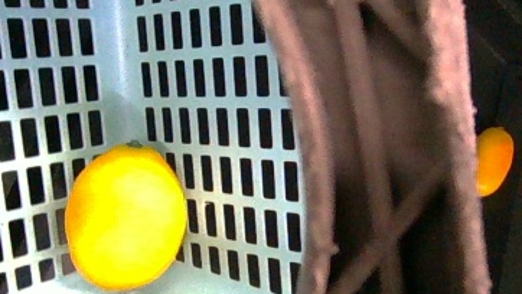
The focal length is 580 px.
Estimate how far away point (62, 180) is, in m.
0.317
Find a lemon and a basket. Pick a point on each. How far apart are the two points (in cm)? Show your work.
Lemon: pixel (126, 218), depth ≈ 29.9 cm
Basket: pixel (39, 9), depth ≈ 31.1 cm
Offset in the image plane ≈ 12.3 cm
Depth offset = 31.1 − 29.9 = 1.2 cm
Distance = √(offset in the image plane² + depth offset²) = √(12.3² + 1.2²) = 12.4 cm
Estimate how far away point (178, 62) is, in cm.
31.1
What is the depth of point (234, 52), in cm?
29.1
